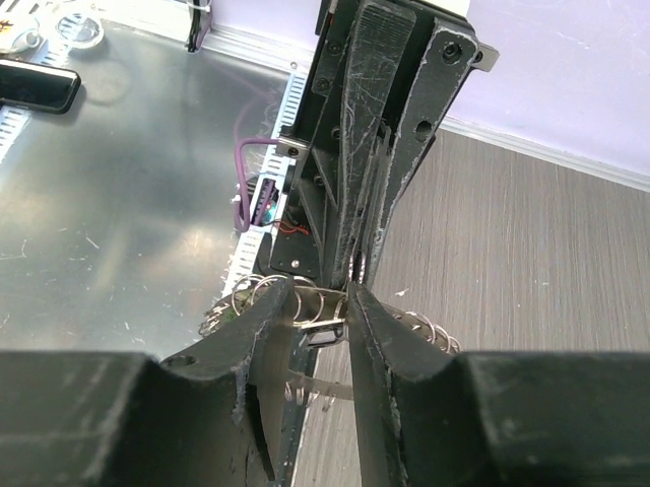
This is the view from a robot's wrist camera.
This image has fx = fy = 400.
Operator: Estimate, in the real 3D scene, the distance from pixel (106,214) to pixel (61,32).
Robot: 32.7 cm
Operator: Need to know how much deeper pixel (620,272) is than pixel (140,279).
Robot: 15.5 cm
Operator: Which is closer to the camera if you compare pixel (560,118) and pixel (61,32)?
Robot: pixel (61,32)
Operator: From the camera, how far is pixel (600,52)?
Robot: 60.2 cm
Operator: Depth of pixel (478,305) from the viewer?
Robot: 58.9 cm
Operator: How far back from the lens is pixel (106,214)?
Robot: 53.1 cm
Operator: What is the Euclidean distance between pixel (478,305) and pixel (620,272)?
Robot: 28.2 cm
